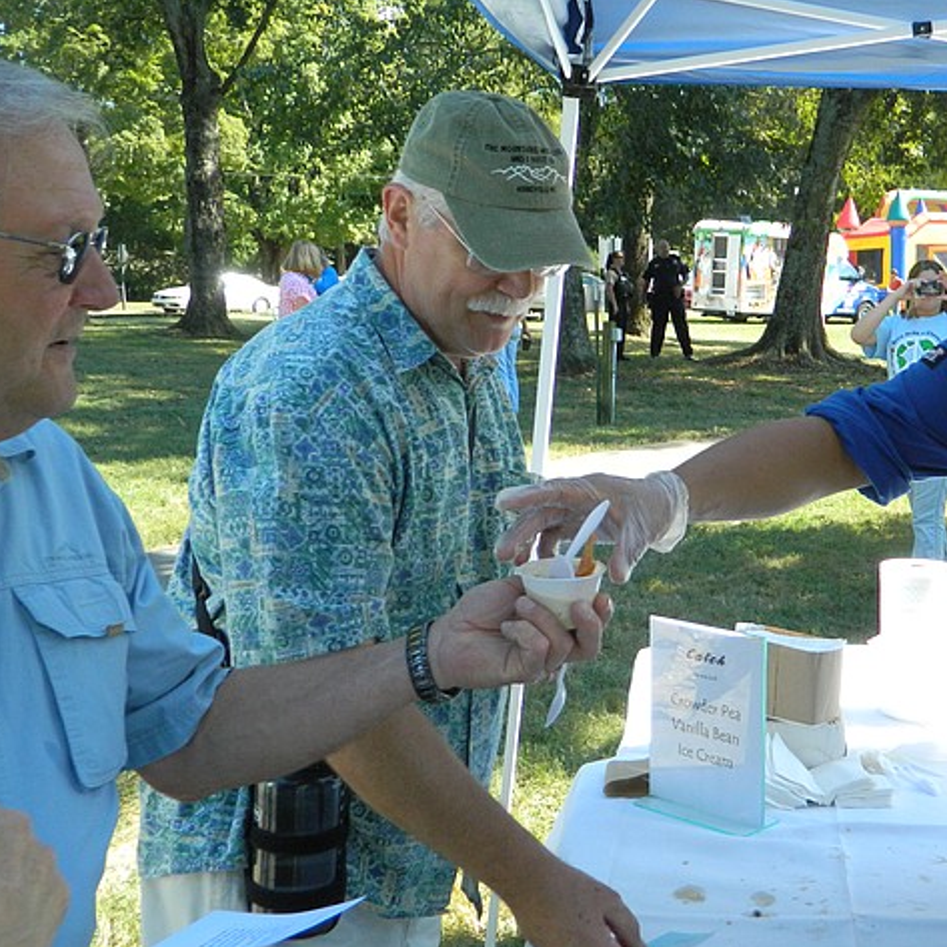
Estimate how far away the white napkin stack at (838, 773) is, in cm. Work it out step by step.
Edge pixels: (765, 781), (893, 790)
True span across the view ≈ 25.6 cm
Span in pixels = √((893 − 765)² + (790 − 781)²) = 128 px
Focal length ≈ 1270 px
Depth = focal length × true span / span in pixels = 1270 × 25.6 / 128 = 254.0 cm
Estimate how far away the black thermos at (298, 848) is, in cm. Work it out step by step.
Edge pixels: (300, 770), (300, 913)
True span across the view ≈ 22.0 cm
Span in pixels = 913 − 770 = 143 px
Depth = focal length × true span / span in pixels = 1270 × 22.0 / 143 = 195.4 cm
